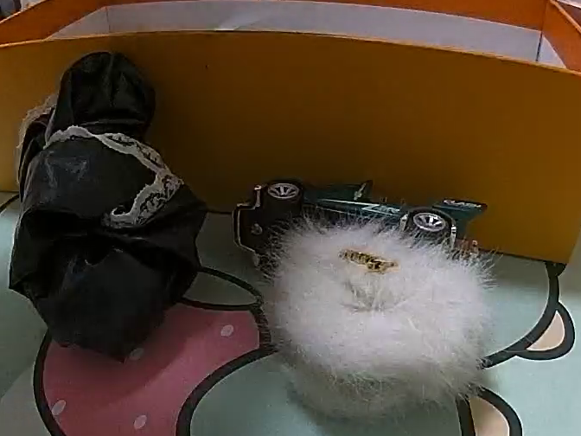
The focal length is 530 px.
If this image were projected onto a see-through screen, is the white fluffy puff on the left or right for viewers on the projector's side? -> right
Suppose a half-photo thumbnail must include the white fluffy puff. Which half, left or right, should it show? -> right
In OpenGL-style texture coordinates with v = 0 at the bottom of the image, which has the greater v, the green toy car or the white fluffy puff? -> the green toy car
